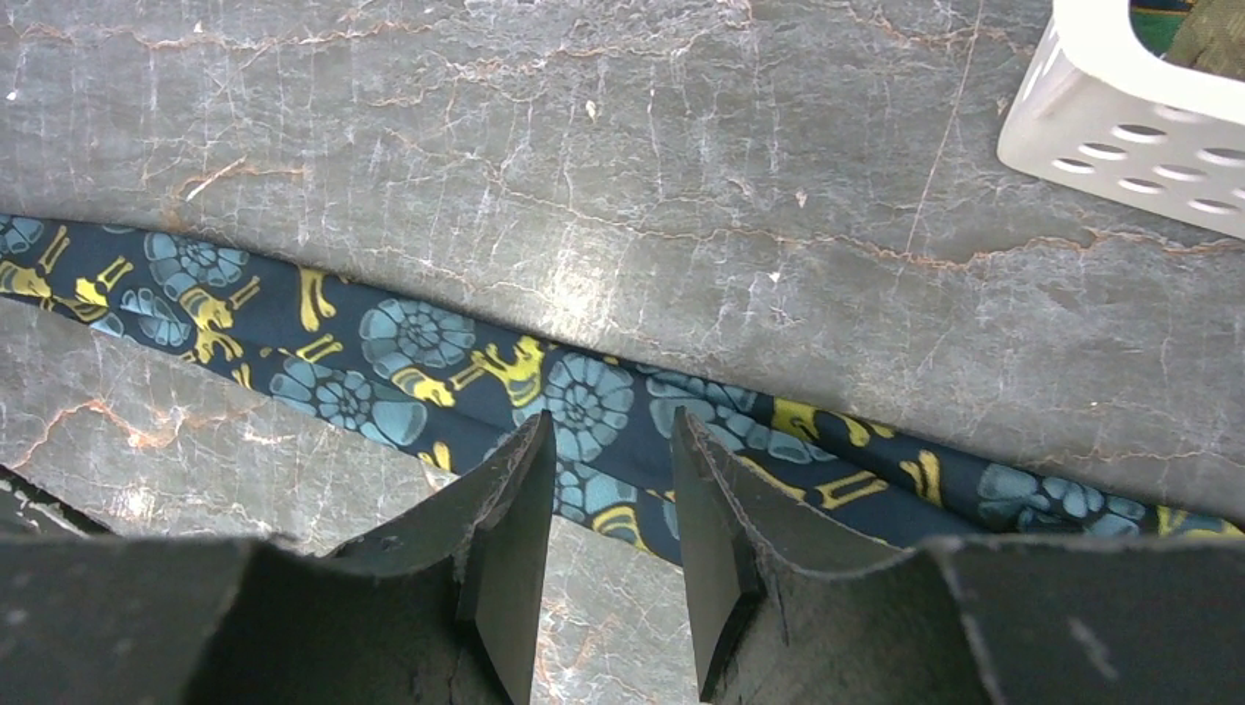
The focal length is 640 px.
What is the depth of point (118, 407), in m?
0.268
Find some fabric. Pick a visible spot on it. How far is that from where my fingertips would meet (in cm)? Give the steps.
Where the fingertips would meet: pixel (612, 426), depth ≈ 15.0 cm
Fabric: pixel (382, 363), depth ≈ 22.2 cm
Forward = object depth − fingertip depth = 22.2 − 15.0 = 7.2 cm
Right of the fingertips ≈ -8.1 cm
Down from the fingertips ≈ -1.4 cm
Straight-line distance = √(forward² + right² + down²) = √(7.2² + (-8.1)² + (-1.4)²) = 10.9 cm
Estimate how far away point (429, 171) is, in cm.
22.2
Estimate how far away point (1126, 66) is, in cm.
9.5
